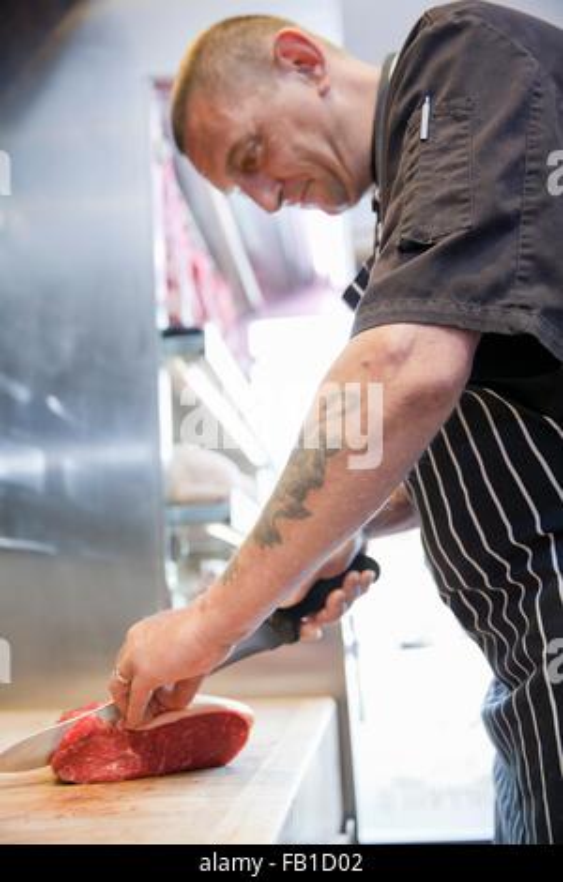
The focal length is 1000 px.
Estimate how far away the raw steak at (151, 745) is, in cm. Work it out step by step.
Opposite edges: (54, 752), (250, 734)
Physical size ≈ 22.4 cm
Size in the image = √((250 − 54)² + (752 − 734)²) = 197 px
Distance = focal length × physical size / size in the image = 1000 × 22.4 / 197 = 113.7 cm
